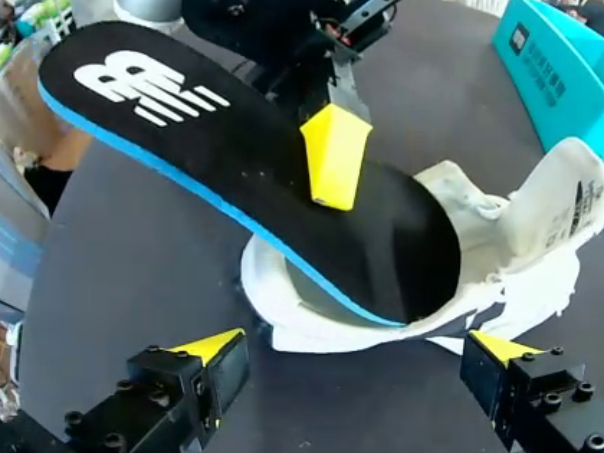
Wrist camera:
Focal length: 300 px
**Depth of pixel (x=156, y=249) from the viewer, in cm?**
Depth: 27.1 cm.

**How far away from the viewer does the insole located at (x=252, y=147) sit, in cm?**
About 11.0 cm.

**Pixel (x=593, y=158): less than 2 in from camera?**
No.

